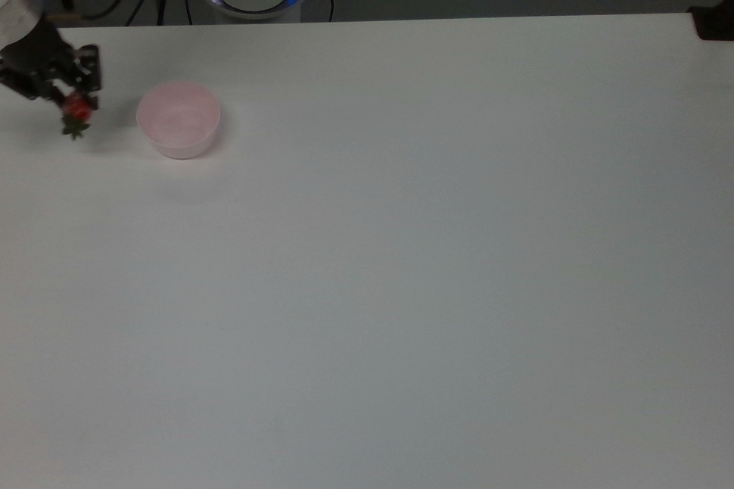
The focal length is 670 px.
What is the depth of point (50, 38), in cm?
78.3
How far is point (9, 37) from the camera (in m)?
0.736
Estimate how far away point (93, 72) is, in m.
0.845
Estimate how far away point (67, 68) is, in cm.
83.8
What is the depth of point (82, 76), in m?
0.882
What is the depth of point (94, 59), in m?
0.832
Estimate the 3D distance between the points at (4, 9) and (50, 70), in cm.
12.5
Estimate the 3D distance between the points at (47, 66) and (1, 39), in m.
0.102
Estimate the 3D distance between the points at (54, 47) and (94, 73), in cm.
6.5
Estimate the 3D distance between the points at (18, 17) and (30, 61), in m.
0.068
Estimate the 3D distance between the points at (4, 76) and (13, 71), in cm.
1.3
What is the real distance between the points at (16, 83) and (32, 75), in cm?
4.0
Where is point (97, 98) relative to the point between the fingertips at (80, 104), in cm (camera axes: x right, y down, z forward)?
3.0, -0.5, -1.8
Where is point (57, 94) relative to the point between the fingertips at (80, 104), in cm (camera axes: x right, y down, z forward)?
-2.2, -0.7, -2.7
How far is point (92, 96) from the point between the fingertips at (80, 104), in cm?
3.7
